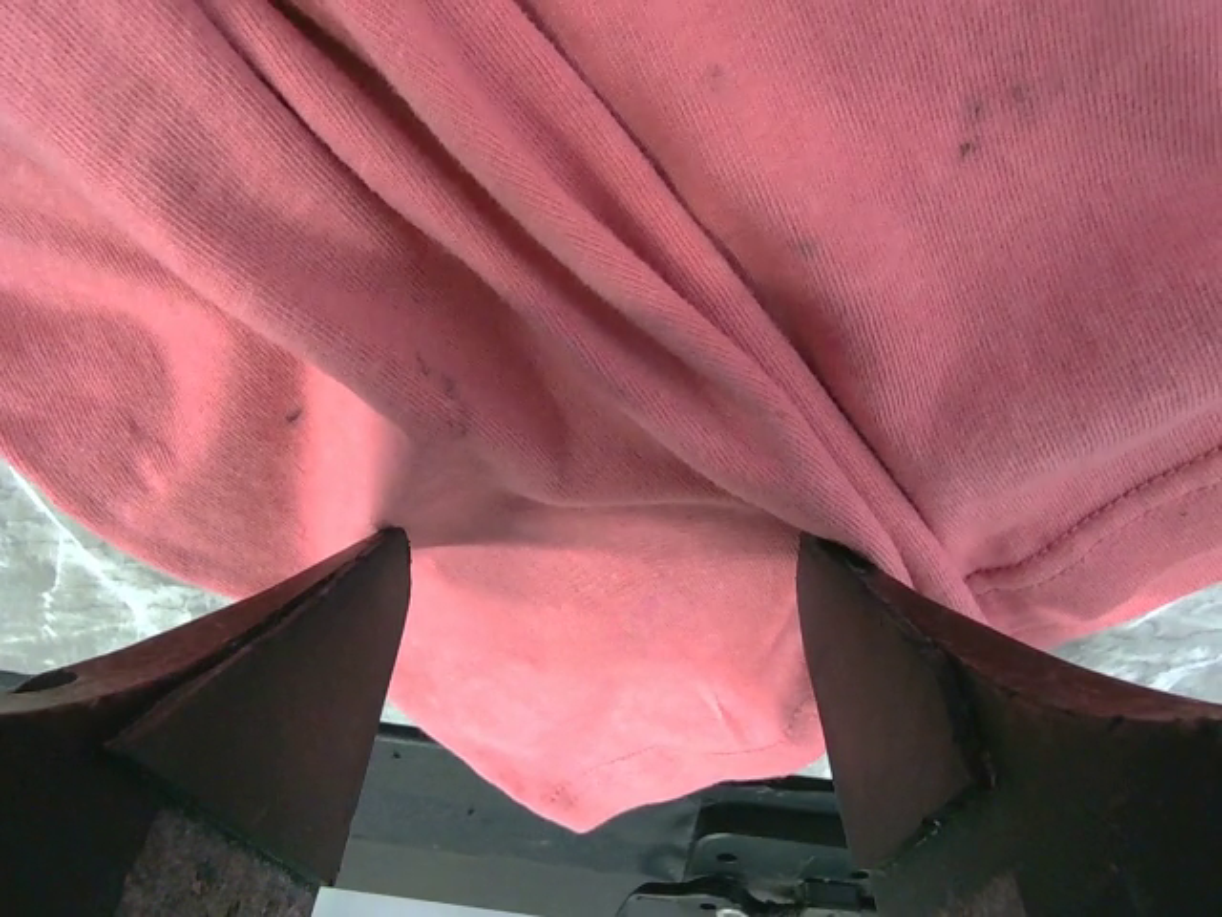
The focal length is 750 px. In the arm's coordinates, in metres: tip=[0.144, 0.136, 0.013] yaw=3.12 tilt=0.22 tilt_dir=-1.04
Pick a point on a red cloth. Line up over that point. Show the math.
Red cloth: pixel (608, 295)
Where the gripper would land: (599, 547)
Error right in the picture ≈ 0.004 m
Error up in the picture ≈ 0.059 m
Picture right, in the arm's axes = (cos(yaw), sin(yaw)) = (cos(3.12), sin(3.12)) = (-1.000, 0.022)
Picture up, in the arm's axes = (-sin(yaw), cos(yaw)) = (-0.022, -1.000)
Move = error right · picture right + error up · picture up = 0.004 · (-1.000, 0.022) + 0.059 · (-0.022, -1.000) = (-0.005, -0.059) m
Target = tip + move = (0.144, 0.136) + (-0.005, -0.059) = (0.139, 0.077) m
Distance to move = √((-0.005)² + (-0.059)²) = 0.059 m
Lined up to begin with (within 0.02 m)? 0.059 ≥ 0.02, so no
